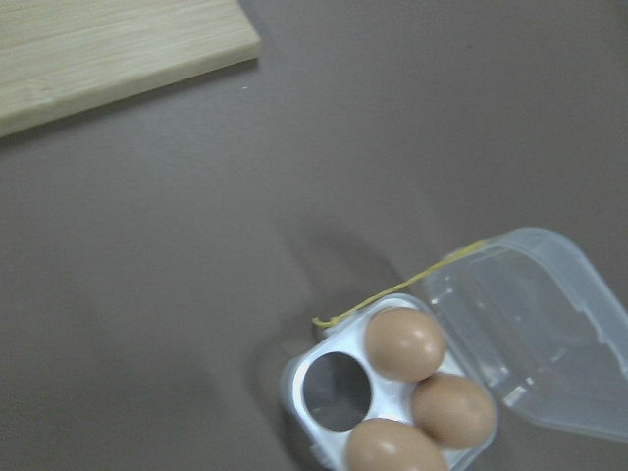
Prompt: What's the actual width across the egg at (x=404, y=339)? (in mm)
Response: ~43 millimeters

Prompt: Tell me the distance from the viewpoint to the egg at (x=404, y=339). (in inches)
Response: ~9.2 inches

